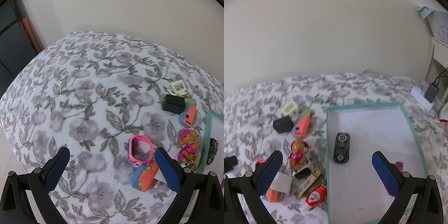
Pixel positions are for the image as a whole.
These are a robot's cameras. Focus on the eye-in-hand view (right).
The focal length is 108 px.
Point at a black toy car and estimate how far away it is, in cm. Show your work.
Location: (341, 147)
Endpoints: (340, 163), (343, 132)
Size in pixels = sqrt((343 - 340)^2 + (163 - 132)^2) = 31 px
True size ≈ 7.0 cm
Depth = focal length * true size / size in pixels = 108 * 7.0 / 31 = 24.4 cm
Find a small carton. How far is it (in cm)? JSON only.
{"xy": [307, 183], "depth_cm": 19.0}
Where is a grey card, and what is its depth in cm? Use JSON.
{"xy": [281, 184], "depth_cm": 17.8}
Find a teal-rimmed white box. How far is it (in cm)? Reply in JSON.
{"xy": [410, 123], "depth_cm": 23.0}
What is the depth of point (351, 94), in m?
0.37
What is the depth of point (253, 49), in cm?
40.5
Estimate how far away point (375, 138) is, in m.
0.25
